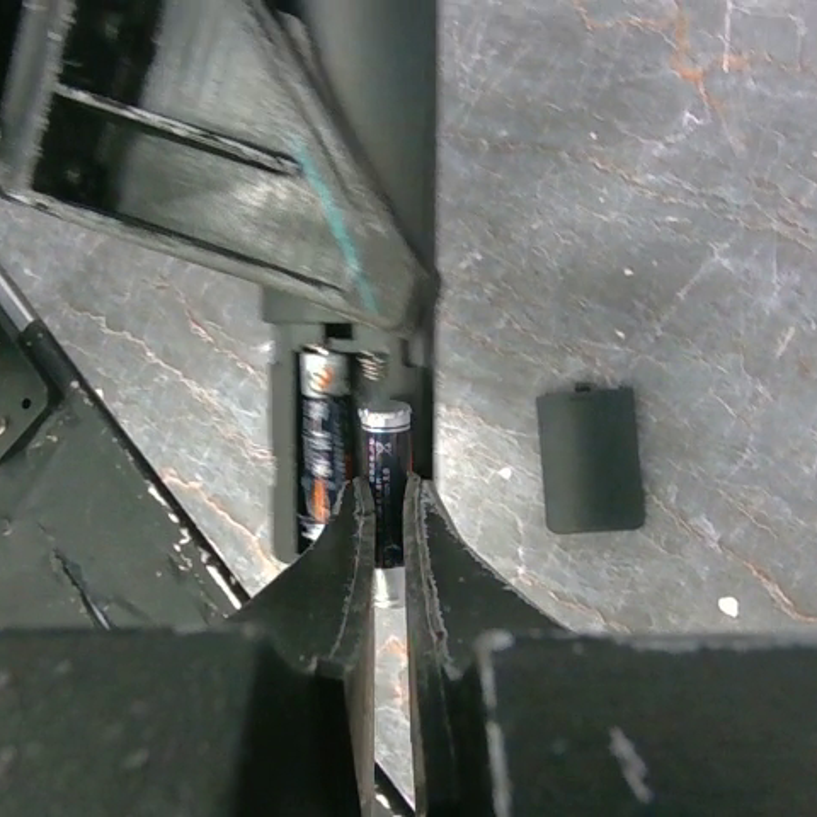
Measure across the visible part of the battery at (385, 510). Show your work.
Real size ≈ 3.9 cm
Edges: (385, 402), (385, 603)
Apparent size = 603 − 402 = 201 px
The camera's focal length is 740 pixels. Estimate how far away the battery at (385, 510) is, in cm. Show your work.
Depth = focal length × real size ÷ apparent size = 740 × 3.9 ÷ 201 = 14.4 cm
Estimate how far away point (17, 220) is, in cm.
41.3
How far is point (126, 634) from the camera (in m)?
0.034
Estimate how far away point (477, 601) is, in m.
0.085
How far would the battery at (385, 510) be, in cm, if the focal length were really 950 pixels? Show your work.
Depth = focal length × real size ÷ apparent size = 950 × 3.9 ÷ 201 = 18.4 cm
